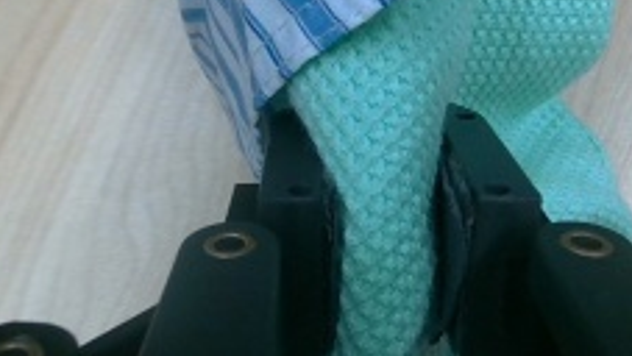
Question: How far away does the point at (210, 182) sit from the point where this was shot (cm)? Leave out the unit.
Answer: 17.7

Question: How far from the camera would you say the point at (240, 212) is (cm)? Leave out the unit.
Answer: 9.2

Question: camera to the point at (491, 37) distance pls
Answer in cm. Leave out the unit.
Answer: 11.7

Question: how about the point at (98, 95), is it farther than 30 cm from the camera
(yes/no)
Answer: no

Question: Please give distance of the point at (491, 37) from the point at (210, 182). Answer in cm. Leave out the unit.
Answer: 9.3

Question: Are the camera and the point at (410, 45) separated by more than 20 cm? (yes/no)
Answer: no

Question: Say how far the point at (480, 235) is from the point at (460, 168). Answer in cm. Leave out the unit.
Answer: 1.2

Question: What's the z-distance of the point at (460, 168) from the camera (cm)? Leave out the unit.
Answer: 8.8

